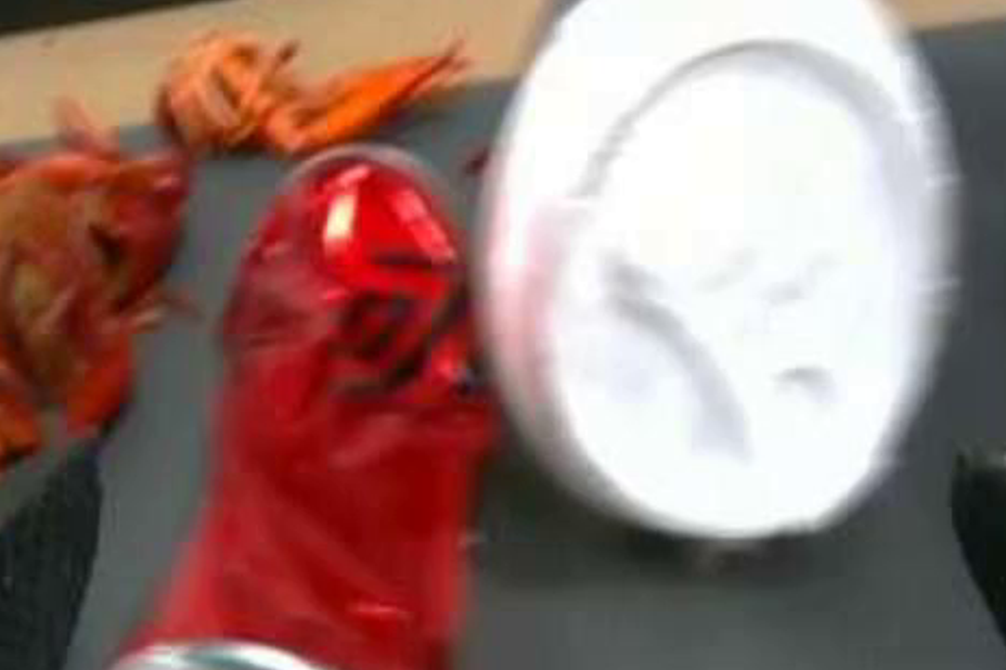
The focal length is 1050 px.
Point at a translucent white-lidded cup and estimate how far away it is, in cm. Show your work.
Location: (716, 228)
Opposite edges: (478, 238), (952, 238)
Apparent size = 952 − 478 = 474 px
True size ≈ 8.9 cm
Distance = focal length × true size ÷ apparent size = 1050 × 8.9 ÷ 474 = 19.7 cm
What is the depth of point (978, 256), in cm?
28.9
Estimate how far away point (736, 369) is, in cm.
20.0
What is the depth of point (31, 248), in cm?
29.4
